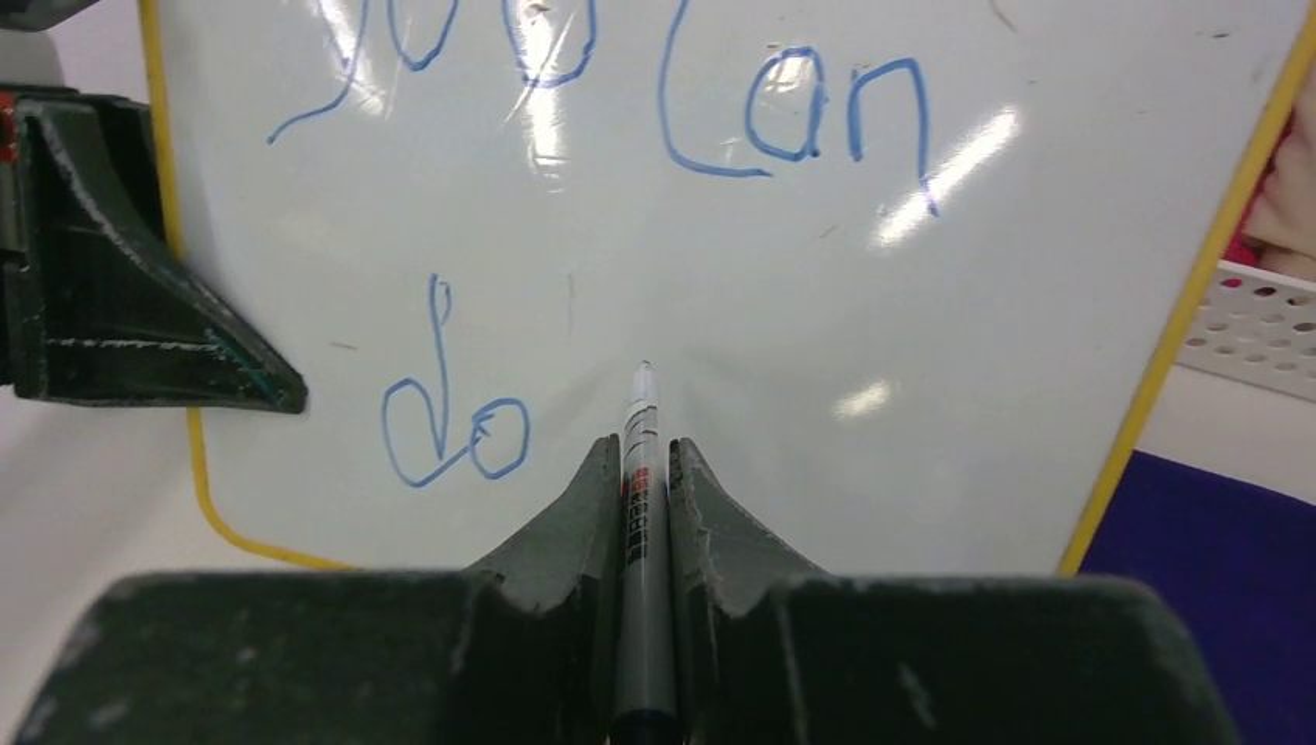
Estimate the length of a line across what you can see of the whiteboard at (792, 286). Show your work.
True span ~ 34.6 cm
Endpoints: (214, 286), (1183, 286)
Apparent span = 1183 - 214 = 969 px
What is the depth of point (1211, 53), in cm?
18.4
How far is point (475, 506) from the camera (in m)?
0.28
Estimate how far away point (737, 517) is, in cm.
9.8
